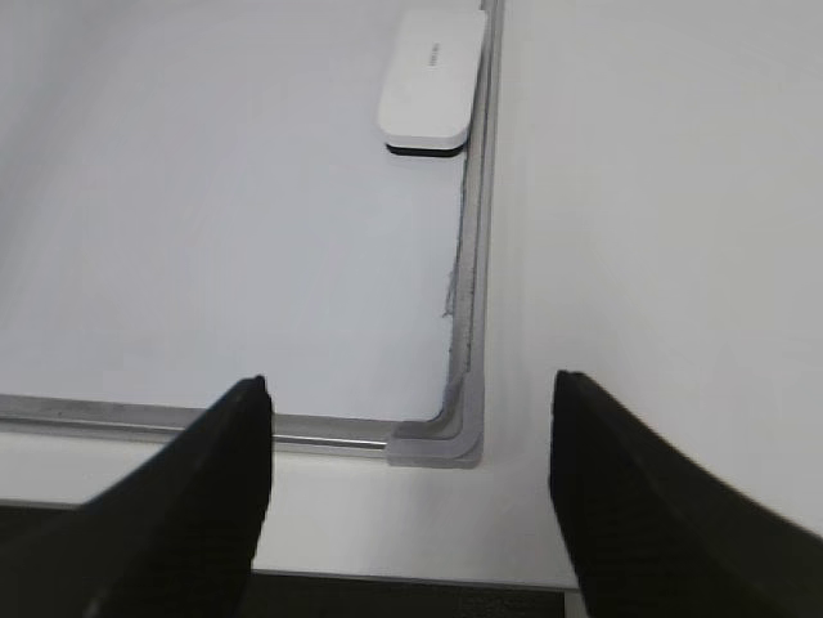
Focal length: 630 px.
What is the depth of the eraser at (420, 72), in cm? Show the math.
Physical size ≈ 6.4 cm
Edges: (387, 67), (476, 82)
Apparent size = √((476 − 387)² + (82 − 67)²) = 90 px
Distance = focal length × physical size ÷ apparent size = 630 × 6.4 ÷ 90 = 44.8 cm
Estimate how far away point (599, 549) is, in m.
0.097
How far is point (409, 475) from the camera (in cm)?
31.8
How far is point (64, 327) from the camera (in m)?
0.371
